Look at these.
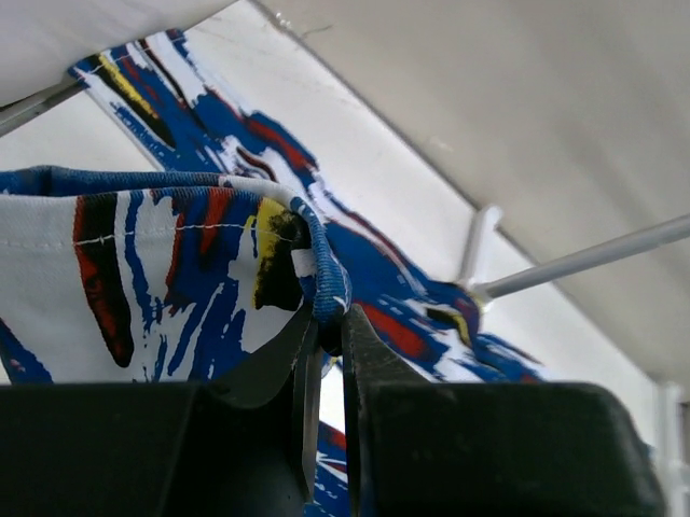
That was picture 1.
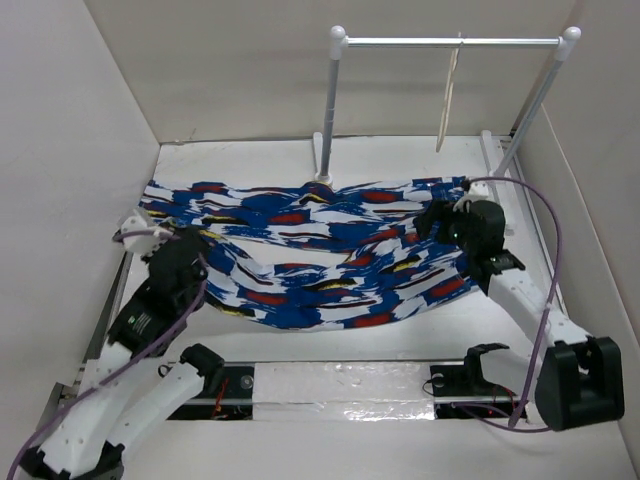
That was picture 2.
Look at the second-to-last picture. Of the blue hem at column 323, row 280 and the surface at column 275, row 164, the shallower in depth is the blue hem at column 323, row 280.
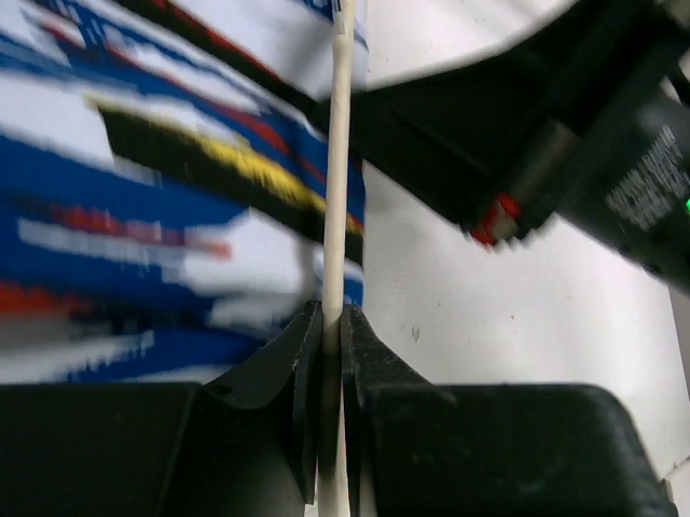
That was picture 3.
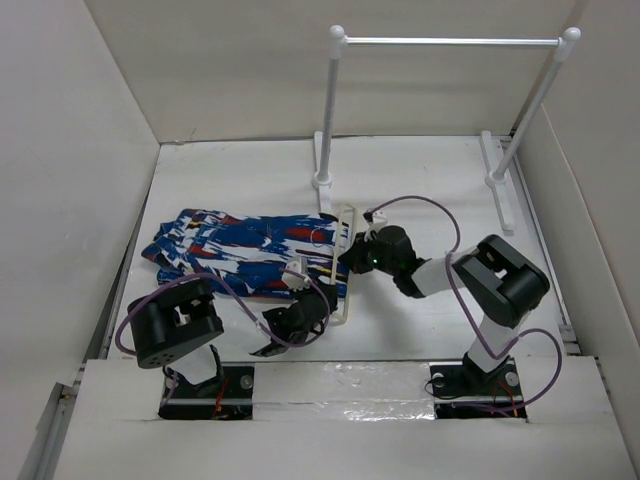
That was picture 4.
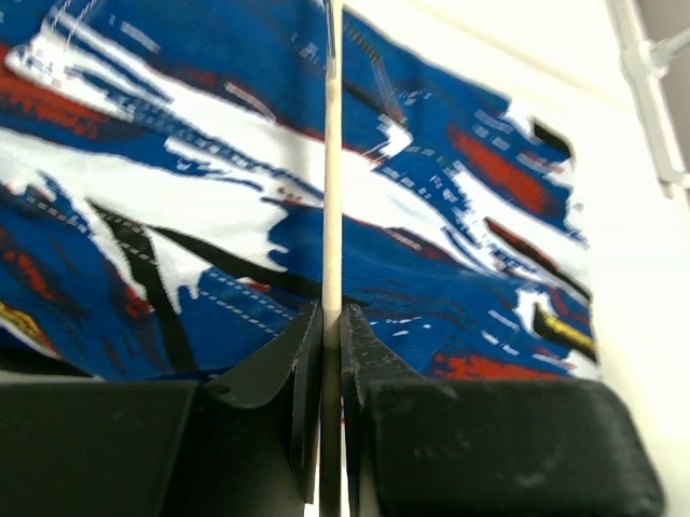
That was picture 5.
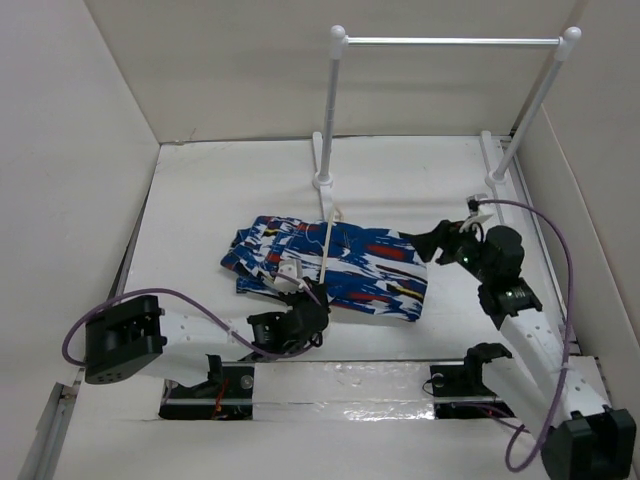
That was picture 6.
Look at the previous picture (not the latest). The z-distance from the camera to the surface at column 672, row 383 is 16.0 inches.
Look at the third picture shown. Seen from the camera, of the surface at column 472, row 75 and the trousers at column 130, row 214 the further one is the surface at column 472, row 75.
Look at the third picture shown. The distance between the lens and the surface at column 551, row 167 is 5.7 inches.
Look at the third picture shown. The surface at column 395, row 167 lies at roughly 7.1 inches from the camera.
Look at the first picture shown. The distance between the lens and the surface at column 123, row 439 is 1.2 inches.
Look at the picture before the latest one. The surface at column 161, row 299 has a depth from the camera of 7.1 inches.
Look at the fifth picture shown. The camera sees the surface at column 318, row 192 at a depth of 9.3 inches.
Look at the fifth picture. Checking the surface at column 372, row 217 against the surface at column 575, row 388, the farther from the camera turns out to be the surface at column 372, row 217.
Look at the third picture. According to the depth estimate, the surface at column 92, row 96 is 5.4 inches from the camera.
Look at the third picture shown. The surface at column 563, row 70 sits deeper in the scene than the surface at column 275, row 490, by 3.1 inches.
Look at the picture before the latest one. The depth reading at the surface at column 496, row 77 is 15.6 inches.
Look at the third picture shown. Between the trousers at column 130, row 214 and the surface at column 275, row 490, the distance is 4.2 inches.
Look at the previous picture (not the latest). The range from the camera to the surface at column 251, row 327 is 7.7 inches.
